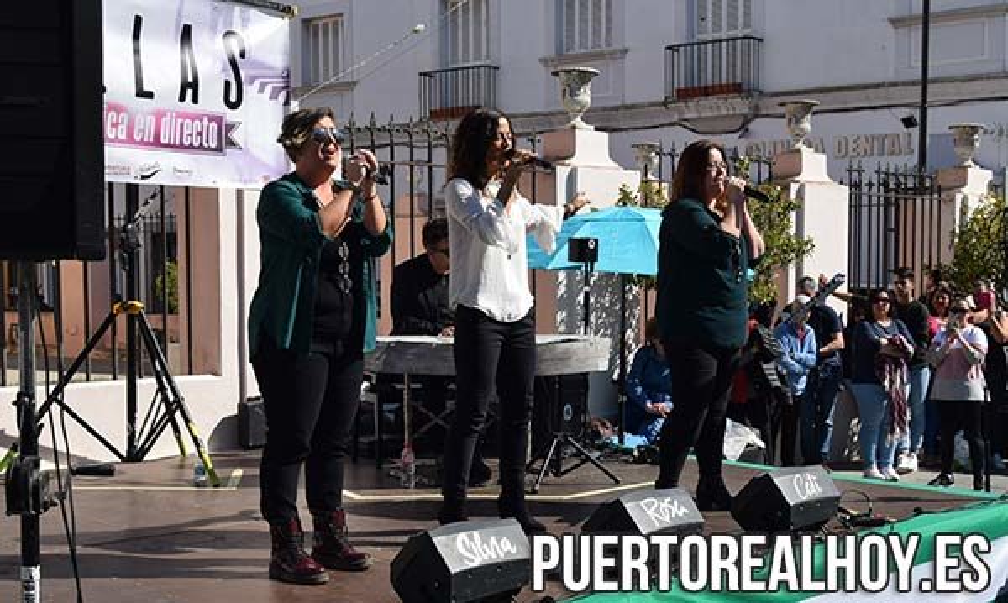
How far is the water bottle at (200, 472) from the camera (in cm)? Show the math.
Edges: (198, 458), (198, 487)
Real size ≈ 14.4 cm
Size in the image = 487 − 458 = 29 px
Focal length ≈ 1250 px
Depth = focal length × real size / size in the image = 1250 × 14.4 / 29 = 620.7 cm
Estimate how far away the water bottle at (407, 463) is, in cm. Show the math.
Edges: (407, 444), (407, 488)
Real size ≈ 21.7 cm
Size in the image = 488 − 444 = 44 px
Depth = focal length × real size / size in the image = 1250 × 21.7 / 44 = 616.5 cm
